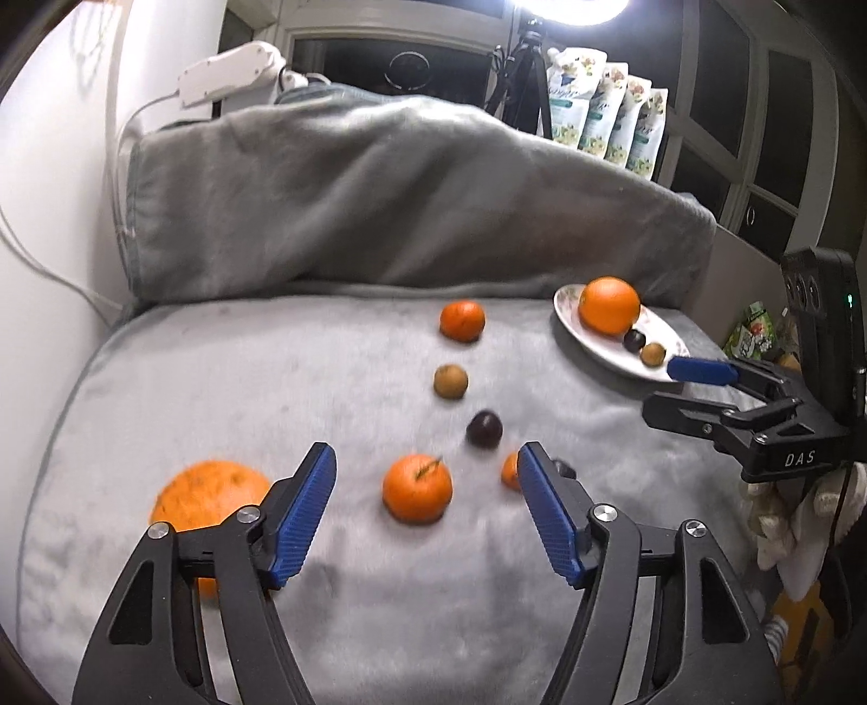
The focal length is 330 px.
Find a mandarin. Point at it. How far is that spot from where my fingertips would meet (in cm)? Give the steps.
Where the fingertips would meet: at (426, 447), depth: about 13.1 cm
Mandarin: at (417, 488), depth: about 15.7 cm
Forward = object depth - fingertip depth = 15.7 - 13.1 = 2.6 cm
Right of the fingertips: about -0.5 cm
Down from the fingertips: about 2.9 cm
Total distance = sqrt(forward^2 + right^2 + down^2) = sqrt(2.6^2 + (-0.5)^2 + 2.9^2) = 3.9 cm
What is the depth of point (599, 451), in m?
0.218
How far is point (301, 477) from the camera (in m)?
0.091
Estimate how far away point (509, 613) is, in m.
0.127
